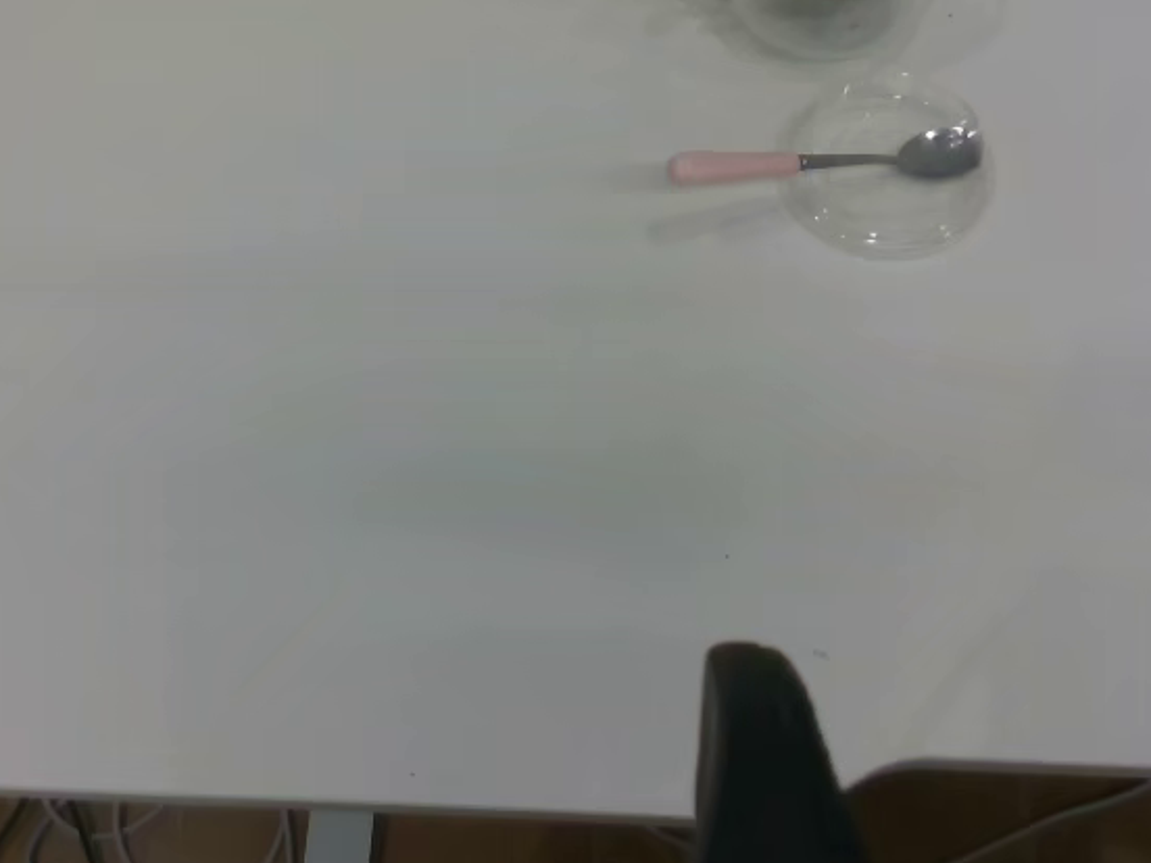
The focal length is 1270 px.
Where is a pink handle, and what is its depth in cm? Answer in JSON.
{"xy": [689, 167], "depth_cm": 55.6}
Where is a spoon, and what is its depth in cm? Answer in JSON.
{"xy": [939, 155], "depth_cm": 55.2}
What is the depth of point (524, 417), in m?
0.51
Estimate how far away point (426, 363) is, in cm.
52.3
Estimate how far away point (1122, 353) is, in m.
0.51
